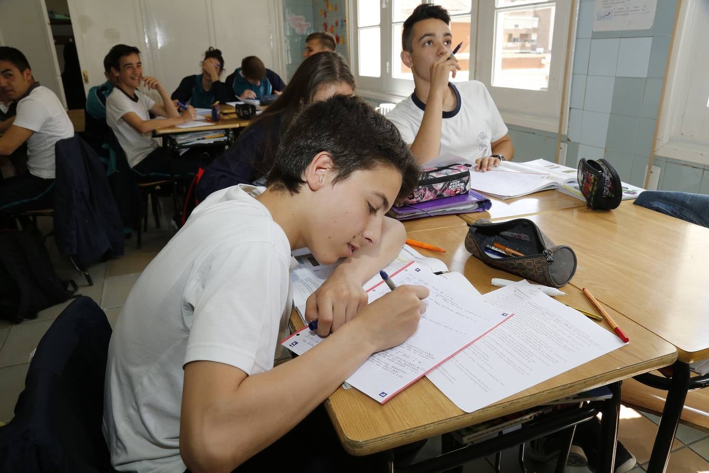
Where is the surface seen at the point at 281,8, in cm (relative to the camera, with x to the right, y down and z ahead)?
(-99, -306, 640)

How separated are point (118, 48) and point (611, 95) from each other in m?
3.25

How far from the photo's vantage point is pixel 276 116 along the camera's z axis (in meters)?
1.97

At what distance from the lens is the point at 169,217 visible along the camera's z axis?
4.08 m

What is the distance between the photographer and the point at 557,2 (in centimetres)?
251

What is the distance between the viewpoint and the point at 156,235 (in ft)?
12.1

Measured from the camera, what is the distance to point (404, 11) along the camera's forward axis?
162 inches

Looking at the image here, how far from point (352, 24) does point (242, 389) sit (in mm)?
5115

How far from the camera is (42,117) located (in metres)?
2.70

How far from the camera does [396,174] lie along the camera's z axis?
96cm

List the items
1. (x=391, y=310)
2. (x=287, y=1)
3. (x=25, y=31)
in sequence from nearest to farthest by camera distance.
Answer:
(x=391, y=310) < (x=25, y=31) < (x=287, y=1)

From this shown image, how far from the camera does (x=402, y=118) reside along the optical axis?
2236mm

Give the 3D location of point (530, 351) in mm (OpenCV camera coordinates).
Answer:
(288, 188, 780)

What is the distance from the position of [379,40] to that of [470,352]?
14.3ft

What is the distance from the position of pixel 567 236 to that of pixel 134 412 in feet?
3.66

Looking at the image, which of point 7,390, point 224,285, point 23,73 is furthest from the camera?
point 23,73

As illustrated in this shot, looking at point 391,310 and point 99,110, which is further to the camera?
point 99,110

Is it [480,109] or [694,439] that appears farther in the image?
[480,109]

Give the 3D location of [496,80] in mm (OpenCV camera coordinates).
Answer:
(927, -1016, 3102)

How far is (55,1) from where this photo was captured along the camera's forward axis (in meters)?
5.80

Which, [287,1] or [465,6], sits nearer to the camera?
[465,6]

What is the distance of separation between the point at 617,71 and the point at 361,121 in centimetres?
192

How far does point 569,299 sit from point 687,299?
0.75 feet
